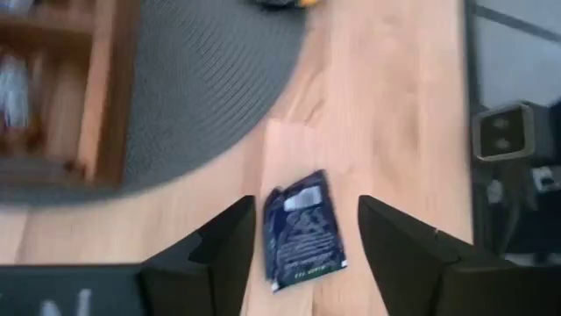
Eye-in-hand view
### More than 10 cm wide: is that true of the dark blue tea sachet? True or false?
false

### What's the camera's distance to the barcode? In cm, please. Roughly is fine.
20

